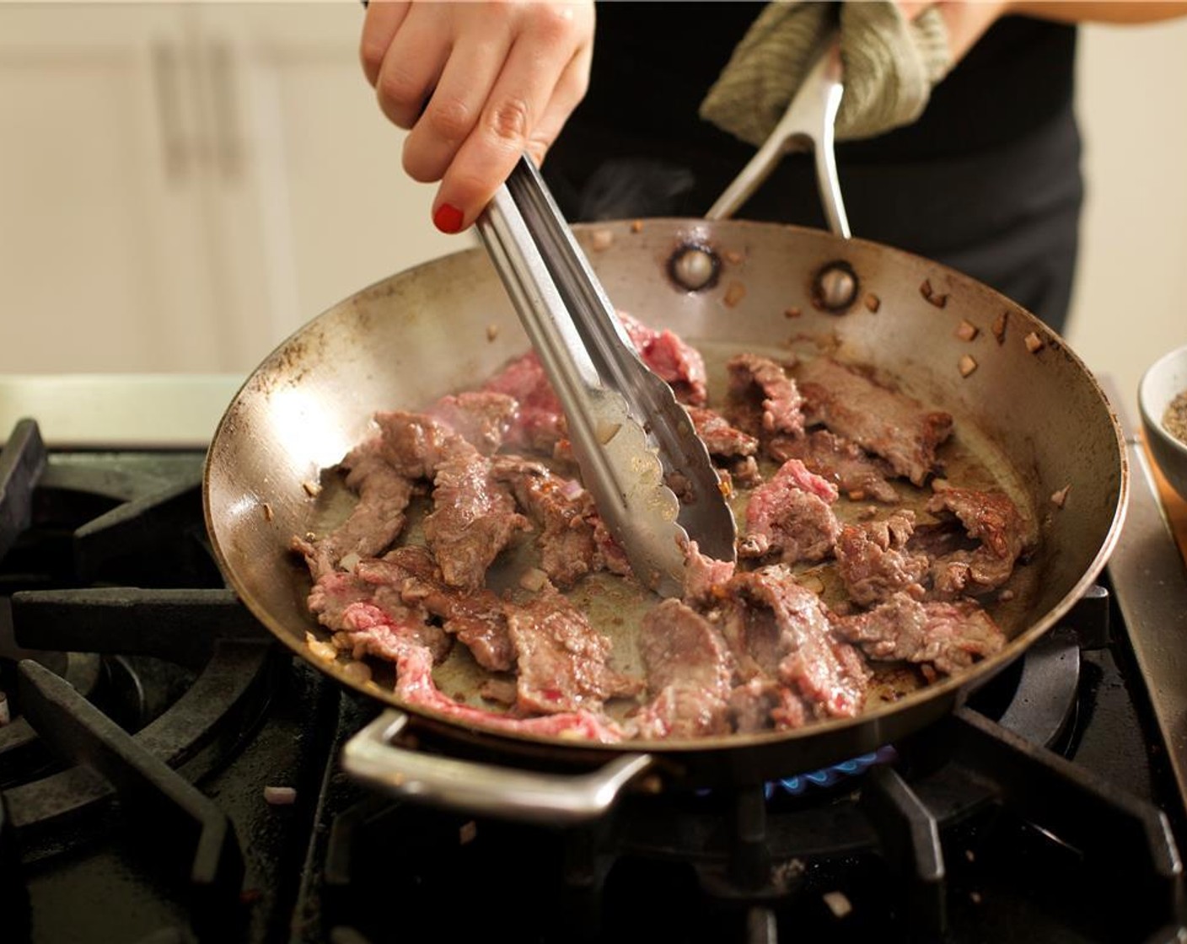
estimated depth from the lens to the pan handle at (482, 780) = 495 millimeters
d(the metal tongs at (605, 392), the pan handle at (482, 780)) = 201 millimeters
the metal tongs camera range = 658 millimeters
